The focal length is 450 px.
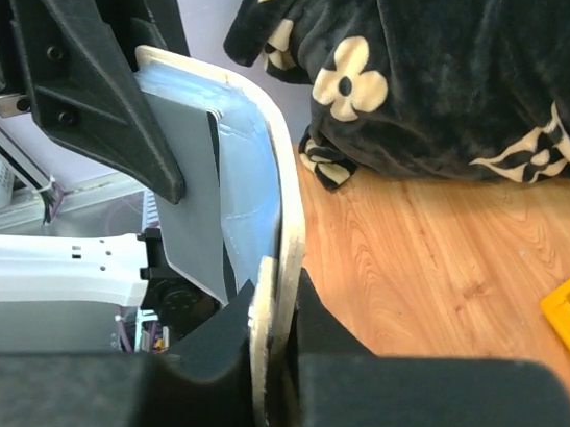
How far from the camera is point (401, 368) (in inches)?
1.30

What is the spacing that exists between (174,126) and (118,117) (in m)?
0.028

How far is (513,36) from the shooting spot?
416 millimetres

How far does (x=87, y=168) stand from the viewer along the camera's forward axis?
76.6 centimetres

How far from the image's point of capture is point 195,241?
0.628 ft

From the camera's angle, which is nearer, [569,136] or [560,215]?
[569,136]

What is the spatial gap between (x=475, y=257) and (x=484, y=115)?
0.183 metres

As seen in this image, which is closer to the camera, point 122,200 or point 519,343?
point 519,343

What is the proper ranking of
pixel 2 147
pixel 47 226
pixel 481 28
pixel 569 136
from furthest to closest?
pixel 47 226 → pixel 2 147 → pixel 569 136 → pixel 481 28

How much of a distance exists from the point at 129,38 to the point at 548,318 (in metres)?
0.472

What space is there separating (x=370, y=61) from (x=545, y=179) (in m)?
0.285

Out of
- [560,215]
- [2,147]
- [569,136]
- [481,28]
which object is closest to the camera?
[481,28]

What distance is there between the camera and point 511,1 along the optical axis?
41.0 centimetres

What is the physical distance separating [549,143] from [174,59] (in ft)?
1.509

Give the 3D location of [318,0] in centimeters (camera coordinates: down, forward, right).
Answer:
(-22.6, 47.5, 3.6)

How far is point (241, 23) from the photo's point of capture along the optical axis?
0.534 metres

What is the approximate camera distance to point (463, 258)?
21.66 inches

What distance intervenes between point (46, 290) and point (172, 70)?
339 mm

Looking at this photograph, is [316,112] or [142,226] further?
[142,226]

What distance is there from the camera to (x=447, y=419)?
0.100 feet

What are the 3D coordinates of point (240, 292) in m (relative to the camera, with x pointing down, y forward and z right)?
(0.020, 0.117, -0.011)

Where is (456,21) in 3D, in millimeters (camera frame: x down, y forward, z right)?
(-187, 429, 167)

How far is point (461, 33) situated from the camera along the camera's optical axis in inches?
16.91
